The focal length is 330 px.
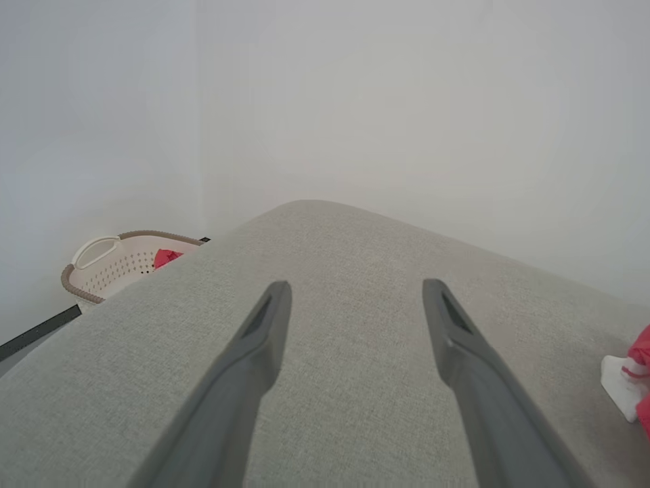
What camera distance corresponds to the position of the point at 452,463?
0.686 ft

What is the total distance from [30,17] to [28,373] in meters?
0.575

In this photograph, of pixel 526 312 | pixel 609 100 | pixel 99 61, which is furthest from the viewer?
pixel 99 61

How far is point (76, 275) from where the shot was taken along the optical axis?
2.369ft

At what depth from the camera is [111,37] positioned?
0.658 metres

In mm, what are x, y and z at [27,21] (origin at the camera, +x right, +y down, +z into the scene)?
(-459, -344, 542)

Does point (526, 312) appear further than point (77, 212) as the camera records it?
No

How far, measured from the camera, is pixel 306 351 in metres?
0.280

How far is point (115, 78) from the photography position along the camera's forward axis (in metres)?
0.691

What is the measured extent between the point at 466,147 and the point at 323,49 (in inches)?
13.56

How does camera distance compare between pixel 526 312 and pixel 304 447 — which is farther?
pixel 526 312

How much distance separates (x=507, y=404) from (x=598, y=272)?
0.736 m

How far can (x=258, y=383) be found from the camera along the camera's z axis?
7.9 centimetres

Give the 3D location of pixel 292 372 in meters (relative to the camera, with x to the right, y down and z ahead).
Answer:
(-0.026, 0.102, 0.263)

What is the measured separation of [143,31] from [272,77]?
26.1 centimetres

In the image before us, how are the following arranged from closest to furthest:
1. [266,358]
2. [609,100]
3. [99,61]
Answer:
1. [266,358]
2. [609,100]
3. [99,61]

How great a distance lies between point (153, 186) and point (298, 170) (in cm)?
35.9

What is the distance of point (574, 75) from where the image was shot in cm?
50.3

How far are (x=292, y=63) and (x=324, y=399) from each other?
0.683 m

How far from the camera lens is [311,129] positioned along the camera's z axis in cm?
75.2

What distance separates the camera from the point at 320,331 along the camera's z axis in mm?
299

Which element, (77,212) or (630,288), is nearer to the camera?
(630,288)

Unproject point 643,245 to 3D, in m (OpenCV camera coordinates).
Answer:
(0.591, 0.001, 0.540)
